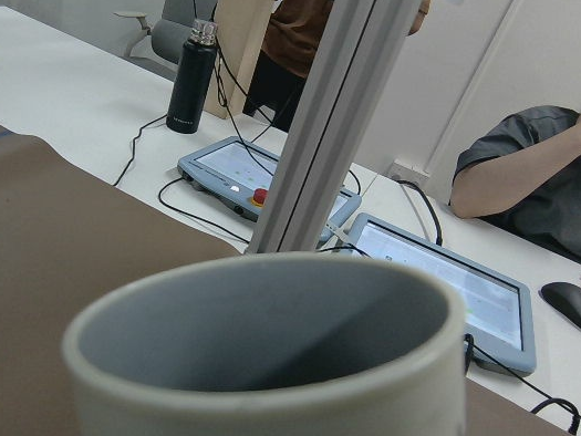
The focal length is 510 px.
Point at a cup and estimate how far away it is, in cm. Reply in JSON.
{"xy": [286, 362], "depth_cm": 15.4}
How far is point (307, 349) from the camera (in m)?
0.152
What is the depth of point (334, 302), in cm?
14.8
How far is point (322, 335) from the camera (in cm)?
15.0
